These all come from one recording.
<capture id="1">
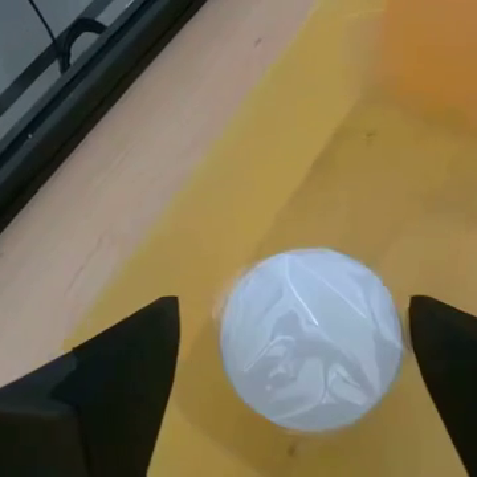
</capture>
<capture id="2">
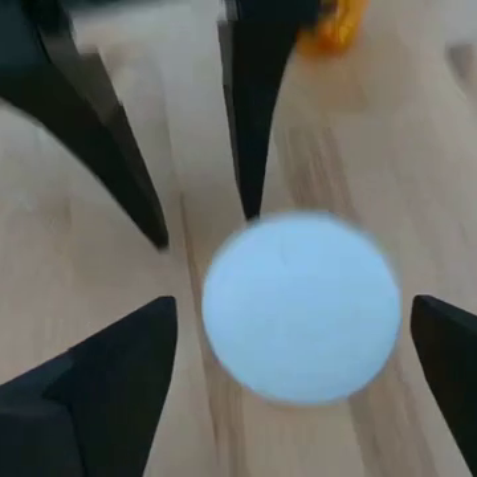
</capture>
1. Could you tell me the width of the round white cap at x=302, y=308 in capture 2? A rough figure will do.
about 44mm
